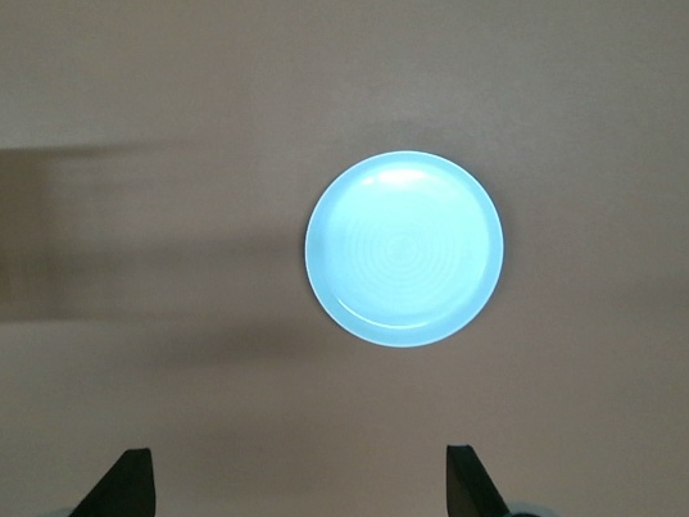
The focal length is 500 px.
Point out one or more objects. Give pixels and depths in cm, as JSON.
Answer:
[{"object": "plate", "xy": [404, 250], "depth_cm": 48.0}]

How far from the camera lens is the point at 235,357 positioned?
19.69 inches

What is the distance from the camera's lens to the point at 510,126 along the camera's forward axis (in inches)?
18.24

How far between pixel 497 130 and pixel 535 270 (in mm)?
138

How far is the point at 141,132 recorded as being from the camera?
0.469 meters

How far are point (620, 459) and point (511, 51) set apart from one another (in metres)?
0.421

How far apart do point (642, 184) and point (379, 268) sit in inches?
10.12

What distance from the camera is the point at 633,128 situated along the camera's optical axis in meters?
0.461

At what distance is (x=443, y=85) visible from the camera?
459 millimetres

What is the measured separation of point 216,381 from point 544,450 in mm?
347

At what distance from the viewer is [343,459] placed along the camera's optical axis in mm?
515

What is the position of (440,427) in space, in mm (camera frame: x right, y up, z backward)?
(99, -175, -508)

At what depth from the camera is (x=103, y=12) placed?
453 mm

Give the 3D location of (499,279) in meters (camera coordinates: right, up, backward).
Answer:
(0.150, -0.020, -0.484)

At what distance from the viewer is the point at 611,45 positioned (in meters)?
0.451

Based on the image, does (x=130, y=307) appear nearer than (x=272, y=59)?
No

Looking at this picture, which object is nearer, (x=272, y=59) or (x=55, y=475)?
(x=272, y=59)
